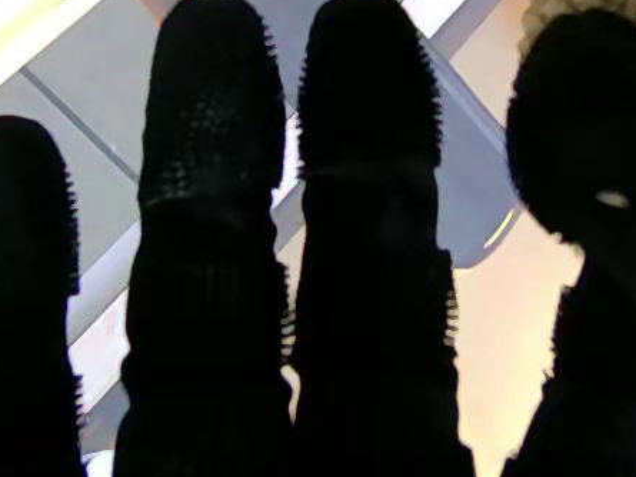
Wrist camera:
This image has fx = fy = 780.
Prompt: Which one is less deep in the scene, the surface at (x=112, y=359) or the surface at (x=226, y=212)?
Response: the surface at (x=226, y=212)

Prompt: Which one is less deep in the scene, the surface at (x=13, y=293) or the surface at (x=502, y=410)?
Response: the surface at (x=13, y=293)

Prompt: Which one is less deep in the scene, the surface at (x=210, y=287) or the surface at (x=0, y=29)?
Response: the surface at (x=210, y=287)

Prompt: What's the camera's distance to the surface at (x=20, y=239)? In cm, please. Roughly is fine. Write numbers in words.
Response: ten centimetres

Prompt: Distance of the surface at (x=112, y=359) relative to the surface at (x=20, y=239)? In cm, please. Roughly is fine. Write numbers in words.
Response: twenty-seven centimetres

